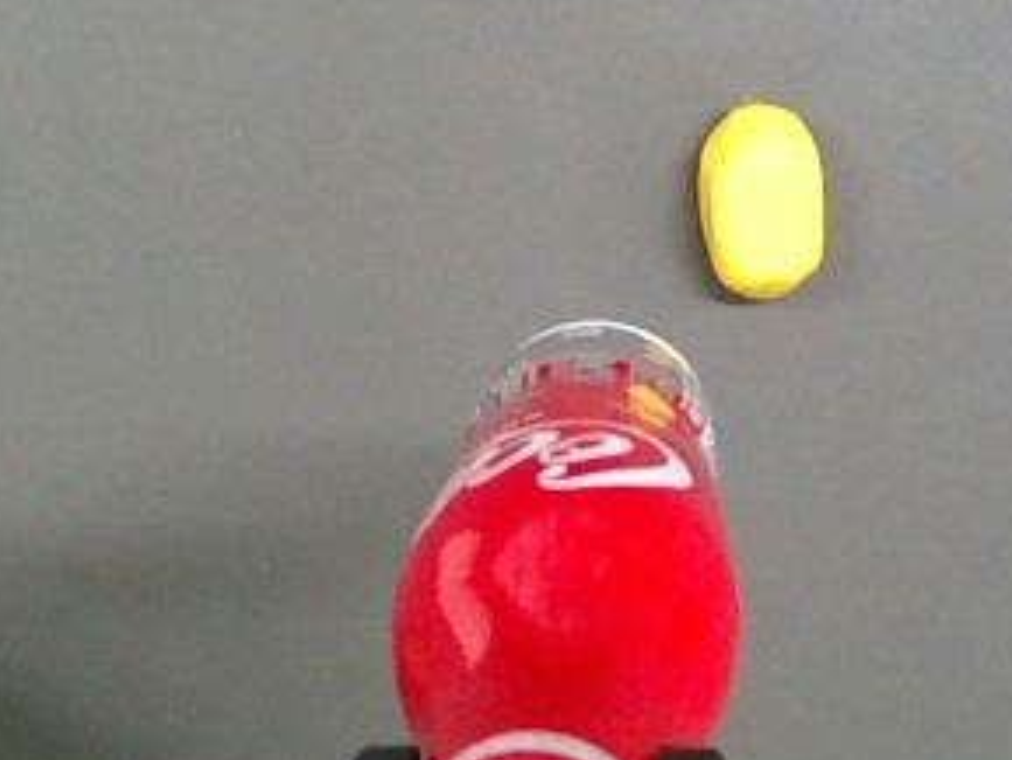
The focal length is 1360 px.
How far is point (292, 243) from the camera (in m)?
0.589
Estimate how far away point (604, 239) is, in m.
0.594
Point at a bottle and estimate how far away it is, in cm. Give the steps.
Pixel: (569, 614)
Edge pixels: (396, 681), (715, 721)
Size in the image = sqrt((715 - 396)^2 + (721 - 681)^2) = 321 px
Physical size ≈ 4.3 cm
Depth = focal length * physical size / size in the image = 1360 * 4.3 / 321 = 18.2 cm
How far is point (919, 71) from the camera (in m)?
0.584
